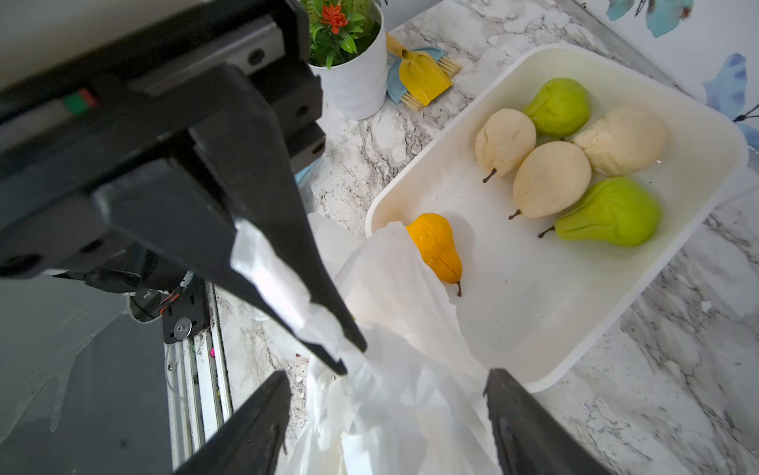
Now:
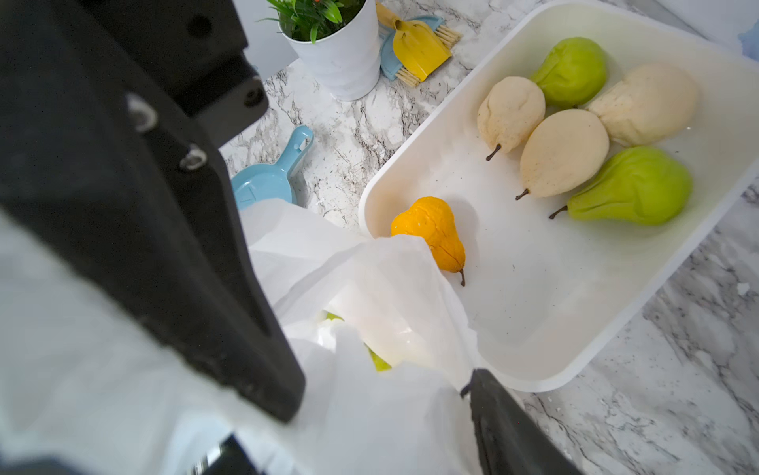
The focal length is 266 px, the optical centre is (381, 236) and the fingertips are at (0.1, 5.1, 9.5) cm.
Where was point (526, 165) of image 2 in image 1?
[518, 189]
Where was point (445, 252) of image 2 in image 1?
[444, 265]
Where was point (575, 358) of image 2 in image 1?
[559, 364]
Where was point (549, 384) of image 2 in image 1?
[535, 387]
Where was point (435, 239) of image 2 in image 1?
[436, 252]
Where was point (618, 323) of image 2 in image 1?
[597, 332]
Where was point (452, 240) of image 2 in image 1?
[450, 254]
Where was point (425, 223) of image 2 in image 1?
[427, 237]
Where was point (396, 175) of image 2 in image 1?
[400, 192]
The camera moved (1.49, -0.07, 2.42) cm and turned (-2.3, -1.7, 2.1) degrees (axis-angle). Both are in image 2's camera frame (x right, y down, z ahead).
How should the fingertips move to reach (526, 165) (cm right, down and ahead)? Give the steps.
Match in image 1: (518, 189)
Lens distortion: small
With the camera's turn undone = (518, 189) rotated by (2.3, 1.7, -2.1) degrees = (527, 172)
Shift in y = 172 − 165 = 7 px, too small to triangulate
Estimated depth ≈ 27.9 cm
Right of the camera ≈ 15.2 cm
Down from the camera ≈ -6.9 cm
From the fingertips = (right, down, depth) − fingertips = (15.2, -6.9, 27.9) − (0.1, 5.1, 9.5) = (15.1, -12.0, 18.4) cm
Would closing now pinch that exact spot? no
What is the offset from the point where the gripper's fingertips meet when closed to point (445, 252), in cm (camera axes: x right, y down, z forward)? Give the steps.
Match in image 1: (444, 265)
Lens distortion: small
With the camera's turn undone = (444, 265) rotated by (2.3, 1.7, -2.1) degrees = (453, 252)
Shift in x = 453 − 445 = 8 px, too small to triangulate
Estimated depth ≈ 27.8 cm
Right of the camera = (x − centre x) × depth / focal length = (445 − 381) × 27.8 / 266 = 6.7 cm
Down from the camera = (y − centre y) × depth / focal length = (252 − 236) × 27.8 / 266 = 1.7 cm
From the fingertips = (right, down, depth) − fingertips = (6.7, 1.7, 27.8) − (0.1, 5.1, 9.5) = (6.6, -3.4, 18.3) cm
Would closing now pinch that exact spot? no
